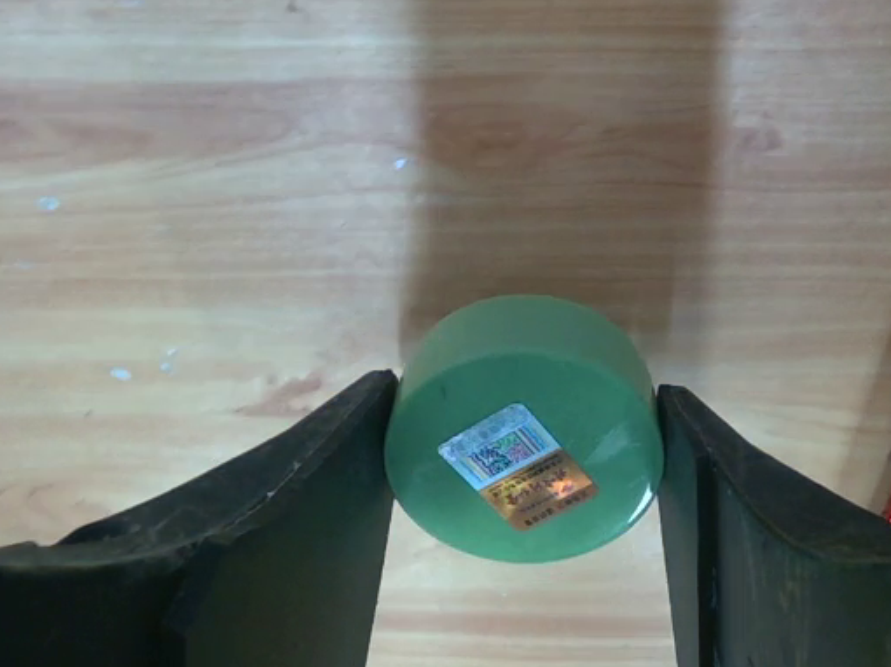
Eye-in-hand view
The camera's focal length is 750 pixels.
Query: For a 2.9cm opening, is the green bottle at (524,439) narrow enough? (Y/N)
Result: N.
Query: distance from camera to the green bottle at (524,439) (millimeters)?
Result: 127mm.
